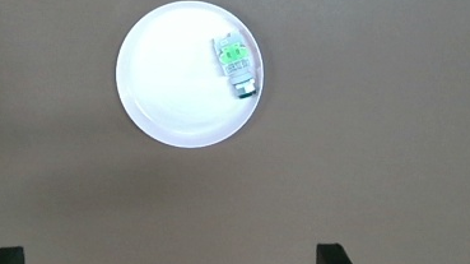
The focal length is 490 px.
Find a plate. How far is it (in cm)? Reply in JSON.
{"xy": [177, 95], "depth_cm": 63.3}
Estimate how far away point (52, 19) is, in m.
0.633
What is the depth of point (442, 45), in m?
0.629
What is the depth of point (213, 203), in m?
0.650
